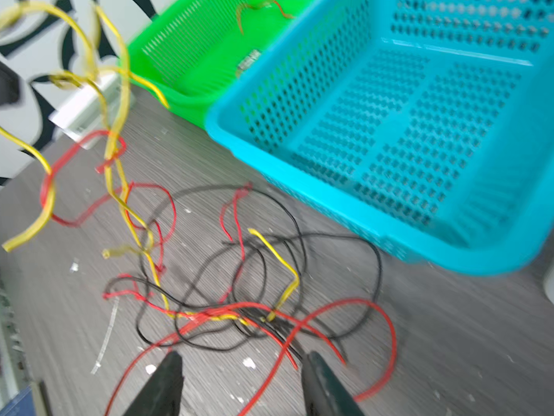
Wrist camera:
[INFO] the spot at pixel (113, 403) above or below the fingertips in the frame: below
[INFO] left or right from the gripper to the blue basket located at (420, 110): right
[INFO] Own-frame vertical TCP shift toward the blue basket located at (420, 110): up
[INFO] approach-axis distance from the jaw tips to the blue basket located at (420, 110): 26.6 cm
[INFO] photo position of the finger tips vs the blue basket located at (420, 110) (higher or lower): lower
